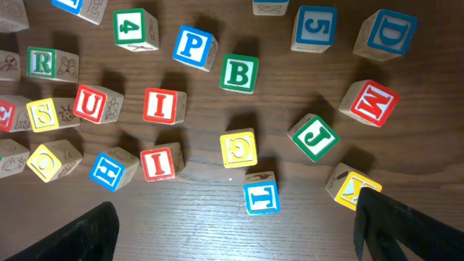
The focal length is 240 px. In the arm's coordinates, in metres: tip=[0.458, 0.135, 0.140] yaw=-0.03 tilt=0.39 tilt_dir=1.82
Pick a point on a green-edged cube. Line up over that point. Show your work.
Green-edged cube: at (239, 73)
Spot straight below the gripper: (245, 161)
Gap right in the picture: about -0.005 m
Gap up in the picture: about 0.076 m
Picture right, in the arm's axes = (cos(yaw), sin(yaw)) = (cos(-0.03), sin(-0.03)) = (1.000, -0.030)
Picture up, in the arm's axes = (-sin(yaw), cos(yaw)) = (0.030, 1.000)
Move = gap right * picture right + gap up * picture up = -0.005 * (1.000, -0.030) + 0.076 * (0.030, 1.000) = (-0.003, 0.076) m
Target = tip + move = (0.458, 0.135) + (-0.003, 0.076) = (0.455, 0.211) m
Distance to move = sqrt((-0.003)^2 + 0.076^2) = 0.076 m
Lined up before the move (within 0.02 m)? 0.076 >= 0.02, so no
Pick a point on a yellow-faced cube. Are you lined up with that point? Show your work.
Yellow-faced cube: at (237, 140)
Spot straight below the gripper: (245, 161)
Gap right in the picture: about -0.007 m
Gap up in the picture: about 0.019 m
Picture right, in the arm's axes = (cos(yaw), sin(yaw)) = (cos(-0.03), sin(-0.03)) = (1.000, -0.030)
Picture up, in the arm's axes = (-sin(yaw), cos(yaw)) = (0.030, 1.000)
Move = gap right * picture right + gap up * picture up = -0.007 * (1.000, -0.030) + 0.019 * (0.030, 1.000) = (-0.006, 0.019) m
Target = tip + move = (0.458, 0.135) + (-0.006, 0.019) = (0.452, 0.154) m
Distance to move = sqrt((-0.006)^2 + 0.019^2) = 0.01992 m
Lined up (within 0.02 m)? 0.01992 < 0.02, so yes
